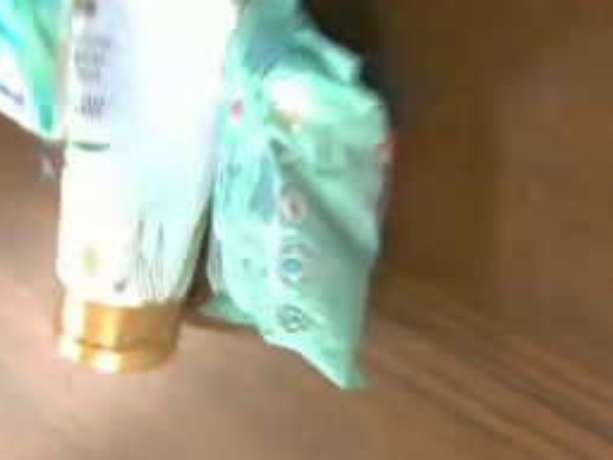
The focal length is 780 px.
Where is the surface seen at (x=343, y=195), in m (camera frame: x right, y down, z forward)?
(0.012, -0.011, 0.237)

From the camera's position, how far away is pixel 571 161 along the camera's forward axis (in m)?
0.222

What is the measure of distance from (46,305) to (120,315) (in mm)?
114

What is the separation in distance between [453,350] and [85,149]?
0.463 feet

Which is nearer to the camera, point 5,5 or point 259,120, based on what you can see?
point 259,120

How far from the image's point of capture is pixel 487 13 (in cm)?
22.6

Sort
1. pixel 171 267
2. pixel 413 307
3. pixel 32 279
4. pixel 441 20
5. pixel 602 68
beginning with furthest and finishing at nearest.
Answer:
pixel 32 279, pixel 171 267, pixel 413 307, pixel 441 20, pixel 602 68

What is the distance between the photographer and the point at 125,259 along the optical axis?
277 millimetres

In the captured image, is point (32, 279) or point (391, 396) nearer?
point (391, 396)

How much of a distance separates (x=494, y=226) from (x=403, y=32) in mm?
68

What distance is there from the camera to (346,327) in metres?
0.243

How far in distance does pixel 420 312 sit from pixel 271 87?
93mm

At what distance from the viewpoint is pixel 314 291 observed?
0.781ft

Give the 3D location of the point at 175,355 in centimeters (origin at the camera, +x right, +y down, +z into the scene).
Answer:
(-5.4, 5.2, 33.6)

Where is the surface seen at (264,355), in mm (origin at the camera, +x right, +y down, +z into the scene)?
(-16, 48, 307)

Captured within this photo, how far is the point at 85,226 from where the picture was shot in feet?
0.901

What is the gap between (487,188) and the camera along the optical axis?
0.238 meters

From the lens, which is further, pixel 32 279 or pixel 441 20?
pixel 32 279

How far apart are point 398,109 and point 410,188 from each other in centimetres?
2.6

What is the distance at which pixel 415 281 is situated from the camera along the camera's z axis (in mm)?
260

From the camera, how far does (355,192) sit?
238 millimetres

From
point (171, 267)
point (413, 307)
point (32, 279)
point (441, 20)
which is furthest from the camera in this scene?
point (32, 279)

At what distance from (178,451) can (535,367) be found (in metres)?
0.172
